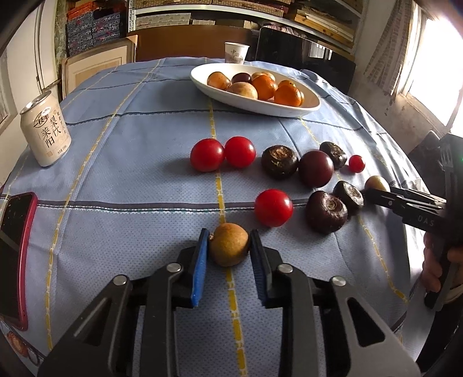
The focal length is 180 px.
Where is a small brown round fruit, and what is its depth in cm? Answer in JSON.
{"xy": [229, 244], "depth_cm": 10.6}
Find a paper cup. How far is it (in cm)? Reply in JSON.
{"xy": [236, 52], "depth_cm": 39.2}
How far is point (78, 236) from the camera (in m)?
0.108
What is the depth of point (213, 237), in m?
0.114
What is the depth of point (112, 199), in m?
0.137
